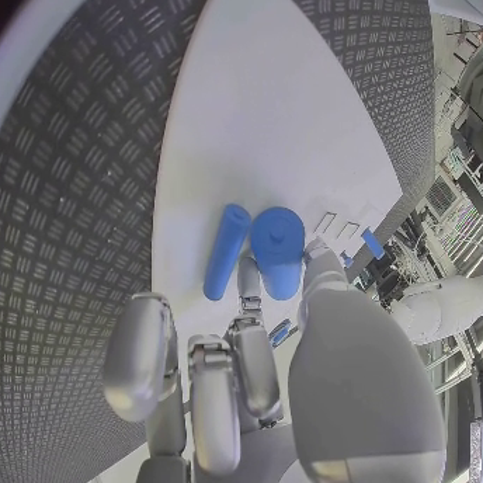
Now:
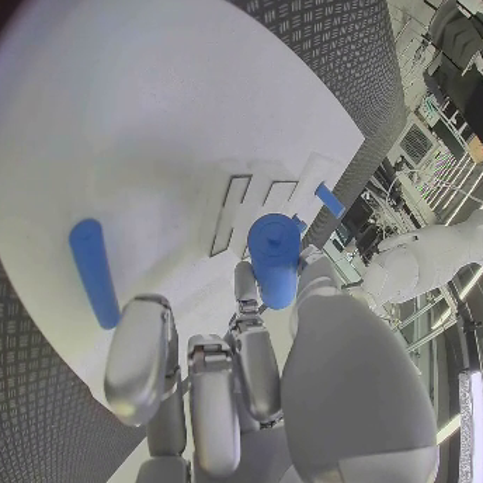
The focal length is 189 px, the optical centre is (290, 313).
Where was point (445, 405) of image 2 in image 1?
[453, 460]
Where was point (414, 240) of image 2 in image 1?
[438, 288]
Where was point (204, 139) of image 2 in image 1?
[314, 175]
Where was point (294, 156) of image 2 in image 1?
[357, 202]
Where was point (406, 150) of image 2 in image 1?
[430, 201]
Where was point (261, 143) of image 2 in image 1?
[342, 188]
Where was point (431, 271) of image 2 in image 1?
[452, 318]
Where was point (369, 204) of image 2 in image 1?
[393, 251]
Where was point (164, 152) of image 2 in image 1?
[291, 175]
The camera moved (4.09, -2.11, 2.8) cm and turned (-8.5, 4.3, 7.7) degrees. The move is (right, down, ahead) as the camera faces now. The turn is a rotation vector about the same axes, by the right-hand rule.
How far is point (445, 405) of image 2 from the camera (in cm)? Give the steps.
Match in image 1: (453, 460)
Lens distortion: too large to triangulate
Depth by eye ~ 186.2 cm
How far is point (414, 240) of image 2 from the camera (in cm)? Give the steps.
Match in image 1: (438, 288)
Lens distortion: too large to triangulate
Depth by eye ~ 33.0 cm
